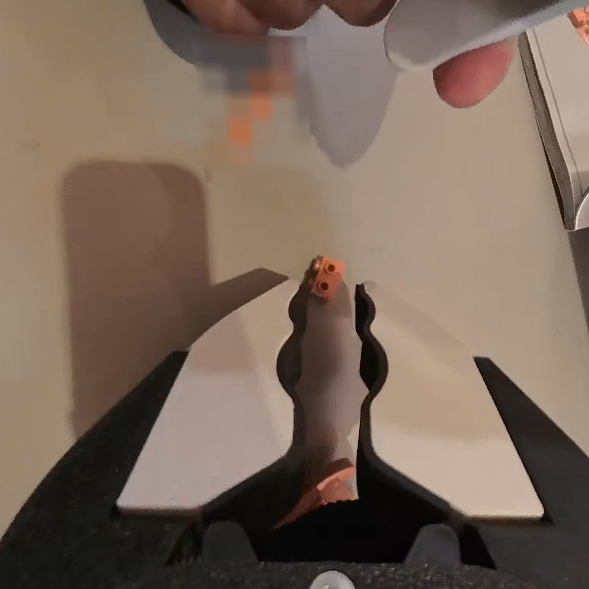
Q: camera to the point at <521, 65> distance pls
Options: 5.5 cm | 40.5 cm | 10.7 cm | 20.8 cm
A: 20.8 cm
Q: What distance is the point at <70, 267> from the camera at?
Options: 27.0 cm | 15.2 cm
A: 15.2 cm
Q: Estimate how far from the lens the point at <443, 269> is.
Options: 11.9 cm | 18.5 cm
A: 18.5 cm
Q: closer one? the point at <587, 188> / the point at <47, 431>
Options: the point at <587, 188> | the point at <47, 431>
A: the point at <47, 431>
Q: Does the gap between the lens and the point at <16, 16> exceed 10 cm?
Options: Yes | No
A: Yes
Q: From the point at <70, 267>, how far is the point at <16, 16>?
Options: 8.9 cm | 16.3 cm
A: 8.9 cm
